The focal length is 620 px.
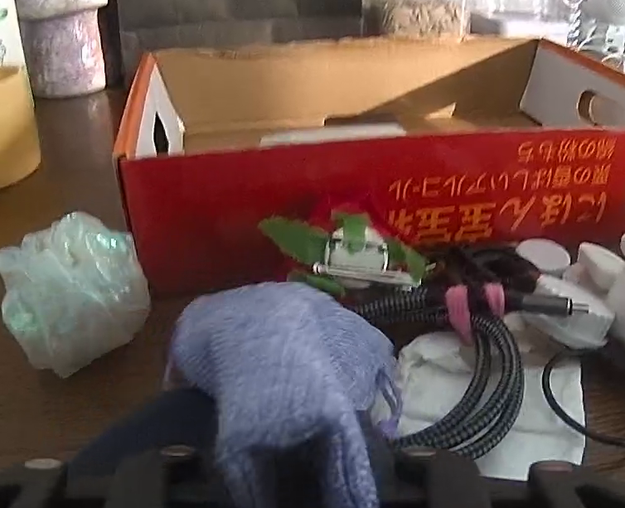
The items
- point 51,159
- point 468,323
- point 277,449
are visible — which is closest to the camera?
point 277,449

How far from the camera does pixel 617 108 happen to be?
394mm

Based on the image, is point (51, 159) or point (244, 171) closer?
point (244, 171)

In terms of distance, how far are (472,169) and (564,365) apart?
0.330ft

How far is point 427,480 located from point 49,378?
19.7 cm

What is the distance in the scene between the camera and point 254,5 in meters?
0.603

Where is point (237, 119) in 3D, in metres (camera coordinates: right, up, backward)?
(-0.058, 0.105, -0.476)

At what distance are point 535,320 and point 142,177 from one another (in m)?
0.169

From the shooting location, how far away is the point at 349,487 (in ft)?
0.308

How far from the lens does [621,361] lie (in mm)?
225

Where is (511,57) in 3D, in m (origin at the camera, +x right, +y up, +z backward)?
(0.169, 0.167, -0.489)

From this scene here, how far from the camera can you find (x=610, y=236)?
318 millimetres

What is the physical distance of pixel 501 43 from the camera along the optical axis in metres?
0.482

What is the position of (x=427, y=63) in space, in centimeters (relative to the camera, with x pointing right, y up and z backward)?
(9.3, 15.5, -48.1)

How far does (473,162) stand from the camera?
0.902 ft

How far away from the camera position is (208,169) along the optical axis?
0.254 m

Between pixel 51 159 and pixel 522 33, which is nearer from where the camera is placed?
pixel 51 159

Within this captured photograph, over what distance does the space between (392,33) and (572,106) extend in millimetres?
249

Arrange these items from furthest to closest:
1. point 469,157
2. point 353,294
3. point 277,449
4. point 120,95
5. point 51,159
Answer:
point 120,95 → point 51,159 → point 469,157 → point 353,294 → point 277,449

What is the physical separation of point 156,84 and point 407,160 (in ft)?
0.741

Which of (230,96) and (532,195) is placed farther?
(230,96)

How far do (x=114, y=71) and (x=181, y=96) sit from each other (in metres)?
0.235

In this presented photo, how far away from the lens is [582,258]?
26.9cm
